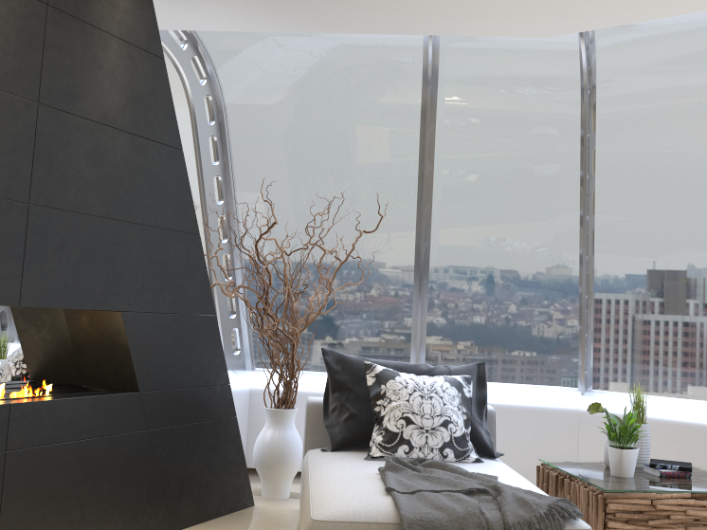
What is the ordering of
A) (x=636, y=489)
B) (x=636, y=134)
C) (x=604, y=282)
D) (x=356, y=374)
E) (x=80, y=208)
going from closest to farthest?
(x=80, y=208)
(x=636, y=489)
(x=356, y=374)
(x=636, y=134)
(x=604, y=282)

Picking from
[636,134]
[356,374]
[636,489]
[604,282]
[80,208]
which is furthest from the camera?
[604,282]

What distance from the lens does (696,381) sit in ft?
19.4

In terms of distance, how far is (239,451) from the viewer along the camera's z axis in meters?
5.09

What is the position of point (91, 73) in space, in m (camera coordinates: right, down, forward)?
(-1.21, -0.88, 3.91)

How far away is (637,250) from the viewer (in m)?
5.98

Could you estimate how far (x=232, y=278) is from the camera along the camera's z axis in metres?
6.57

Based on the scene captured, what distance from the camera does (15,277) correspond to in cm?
356

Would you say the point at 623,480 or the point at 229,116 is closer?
the point at 623,480

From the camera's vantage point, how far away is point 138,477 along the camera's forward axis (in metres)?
4.29

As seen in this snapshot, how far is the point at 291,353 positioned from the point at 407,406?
1279 millimetres

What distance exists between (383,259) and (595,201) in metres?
1.64

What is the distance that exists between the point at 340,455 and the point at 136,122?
2.03 meters

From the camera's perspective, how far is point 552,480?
4688mm

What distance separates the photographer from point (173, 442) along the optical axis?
14.9 ft

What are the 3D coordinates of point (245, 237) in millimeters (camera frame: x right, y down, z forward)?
(-832, -214, 6546)

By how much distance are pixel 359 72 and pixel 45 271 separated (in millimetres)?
3087

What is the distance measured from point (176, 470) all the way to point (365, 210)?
2.58m

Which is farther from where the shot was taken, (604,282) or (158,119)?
(604,282)

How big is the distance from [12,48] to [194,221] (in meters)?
1.41

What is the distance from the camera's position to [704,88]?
544cm

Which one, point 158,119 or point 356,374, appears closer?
point 158,119

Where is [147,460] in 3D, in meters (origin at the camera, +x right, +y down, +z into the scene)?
(-1.05, 0.99, 4.34)
